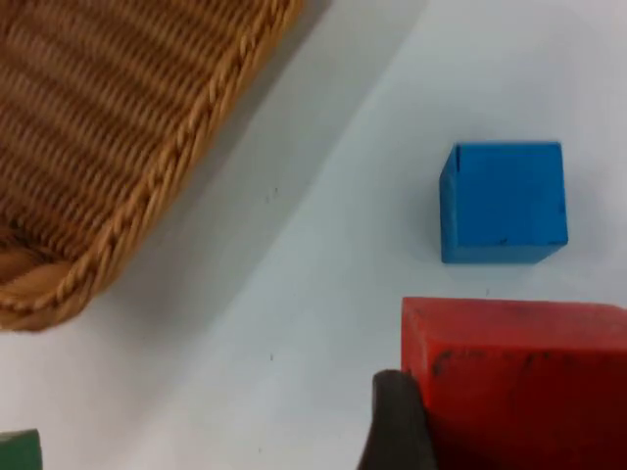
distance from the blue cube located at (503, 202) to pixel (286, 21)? As the crow flies, the blue cube located at (503, 202) to pixel (286, 21) is 13.4 centimetres.
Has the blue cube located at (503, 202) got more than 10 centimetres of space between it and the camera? yes
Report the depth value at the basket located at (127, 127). The camera is separated from the basket located at (127, 127) by 33.5 centimetres.
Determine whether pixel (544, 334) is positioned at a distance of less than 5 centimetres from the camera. no
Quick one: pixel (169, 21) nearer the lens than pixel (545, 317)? no
